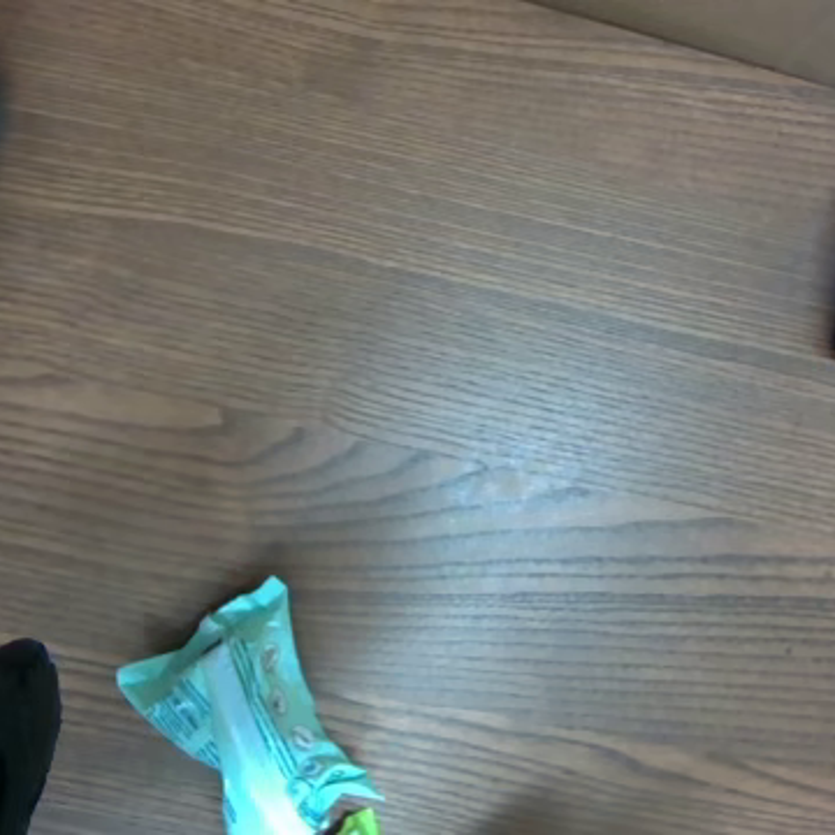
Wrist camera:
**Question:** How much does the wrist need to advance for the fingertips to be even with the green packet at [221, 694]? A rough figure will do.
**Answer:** 0.16 m

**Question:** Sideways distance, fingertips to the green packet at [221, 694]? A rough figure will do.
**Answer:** Left 0.09 m

